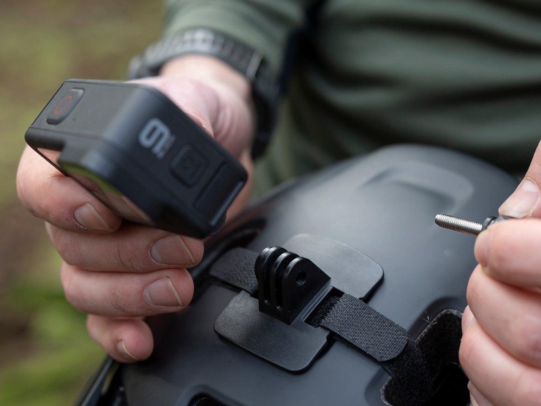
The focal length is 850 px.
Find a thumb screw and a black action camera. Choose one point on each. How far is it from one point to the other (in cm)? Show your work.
Thumb screw: pixel (466, 224), depth ≈ 26.0 cm
Black action camera: pixel (138, 155), depth ≈ 23.2 cm
Difference across the image ≈ 9.5 cm
Depth difference = 26.0 − 23.2 = 2.8 cm
Total distance = √(difference across the image² + depth difference²) = √(9.5² + 2.8²) = 9.9 cm
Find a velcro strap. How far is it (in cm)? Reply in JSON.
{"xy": [353, 331], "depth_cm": 28.5}
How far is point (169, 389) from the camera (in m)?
0.299
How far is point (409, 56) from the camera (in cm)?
37.5
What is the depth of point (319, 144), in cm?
42.8
